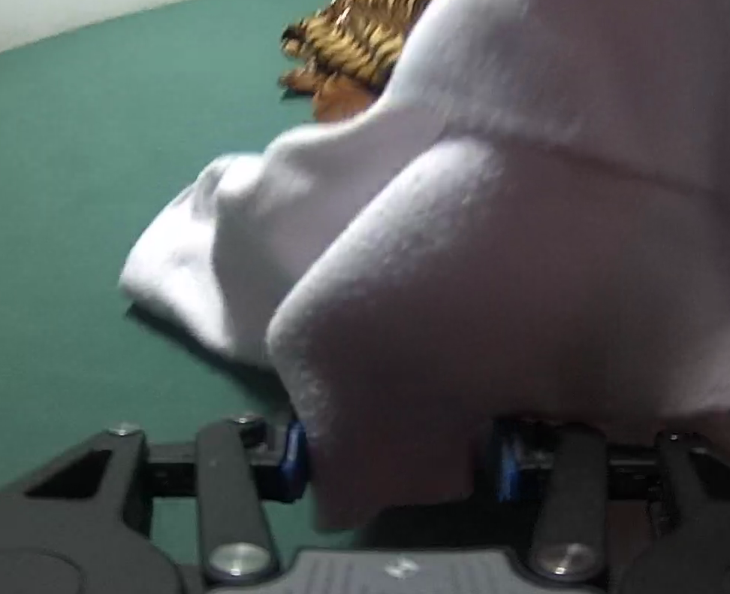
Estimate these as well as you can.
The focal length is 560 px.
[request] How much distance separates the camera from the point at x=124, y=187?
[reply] 0.324 metres.
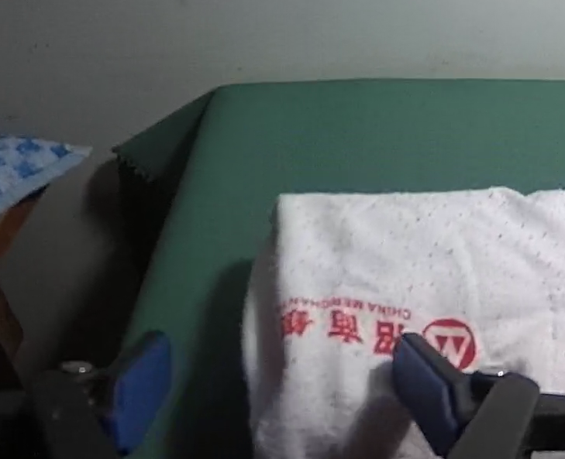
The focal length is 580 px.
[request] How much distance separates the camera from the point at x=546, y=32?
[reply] 0.470 metres.
